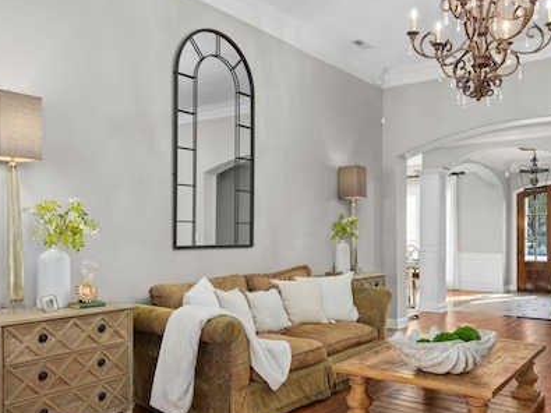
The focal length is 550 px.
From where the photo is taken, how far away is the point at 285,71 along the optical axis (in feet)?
17.9

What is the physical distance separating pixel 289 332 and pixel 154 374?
3.74ft

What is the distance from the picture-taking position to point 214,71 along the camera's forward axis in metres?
4.68

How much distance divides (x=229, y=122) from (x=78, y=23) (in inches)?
57.6

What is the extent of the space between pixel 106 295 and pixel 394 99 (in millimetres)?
4525

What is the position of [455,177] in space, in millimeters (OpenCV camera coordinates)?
(3994, -627, 12246)

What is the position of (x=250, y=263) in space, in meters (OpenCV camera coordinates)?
(-0.22, 0.51, 4.98)

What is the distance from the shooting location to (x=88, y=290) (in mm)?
3257

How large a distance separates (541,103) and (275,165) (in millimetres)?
2974

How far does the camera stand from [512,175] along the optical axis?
1170 centimetres

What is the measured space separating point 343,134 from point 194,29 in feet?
7.67

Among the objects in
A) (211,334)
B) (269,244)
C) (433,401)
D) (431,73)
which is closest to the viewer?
(211,334)

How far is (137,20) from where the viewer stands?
4.09 meters

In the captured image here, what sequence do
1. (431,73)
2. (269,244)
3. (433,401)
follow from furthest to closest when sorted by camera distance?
(431,73) > (269,244) > (433,401)

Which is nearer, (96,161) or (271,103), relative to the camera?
(96,161)

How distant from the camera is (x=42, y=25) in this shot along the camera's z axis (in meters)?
3.52

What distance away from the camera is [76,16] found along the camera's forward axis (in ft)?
12.2

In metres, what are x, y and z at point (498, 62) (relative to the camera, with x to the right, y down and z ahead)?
(1.38, -0.89, 3.44)

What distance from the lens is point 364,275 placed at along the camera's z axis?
5.81 meters

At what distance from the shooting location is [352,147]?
253 inches

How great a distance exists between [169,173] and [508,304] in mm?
7434

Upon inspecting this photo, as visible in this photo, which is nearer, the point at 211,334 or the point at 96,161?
the point at 211,334

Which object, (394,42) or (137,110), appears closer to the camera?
(137,110)
